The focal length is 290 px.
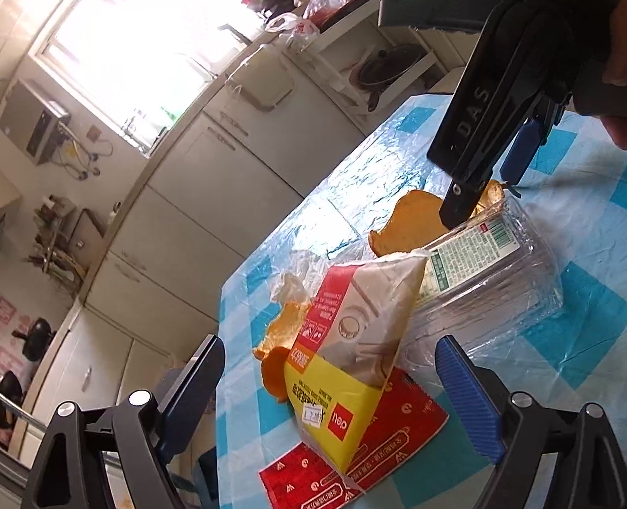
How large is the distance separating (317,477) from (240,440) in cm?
11.7

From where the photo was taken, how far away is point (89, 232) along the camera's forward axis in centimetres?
138.8

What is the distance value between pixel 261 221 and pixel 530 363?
3.778ft

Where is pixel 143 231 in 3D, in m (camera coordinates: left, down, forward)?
(0.722, -0.099, 1.089)

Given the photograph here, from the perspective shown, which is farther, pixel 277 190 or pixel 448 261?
pixel 277 190

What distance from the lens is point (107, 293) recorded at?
114.3cm

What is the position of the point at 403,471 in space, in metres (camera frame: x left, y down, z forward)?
(-0.050, 0.125, 0.128)

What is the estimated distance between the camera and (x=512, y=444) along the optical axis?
0.155ft

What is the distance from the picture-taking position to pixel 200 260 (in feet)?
3.97

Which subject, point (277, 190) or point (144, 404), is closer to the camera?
point (144, 404)

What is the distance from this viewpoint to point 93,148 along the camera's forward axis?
50.31 inches

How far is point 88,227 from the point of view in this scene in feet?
4.55

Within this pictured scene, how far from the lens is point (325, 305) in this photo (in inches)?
6.75

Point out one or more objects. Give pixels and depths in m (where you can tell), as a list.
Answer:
- peel [410,226]: 0.222 m
- green label [471,255]: 0.127 m
- flat red packet [361,454]

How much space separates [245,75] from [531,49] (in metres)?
0.95

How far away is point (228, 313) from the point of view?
0.44m

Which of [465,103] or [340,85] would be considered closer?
[465,103]

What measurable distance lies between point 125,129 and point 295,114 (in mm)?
1128
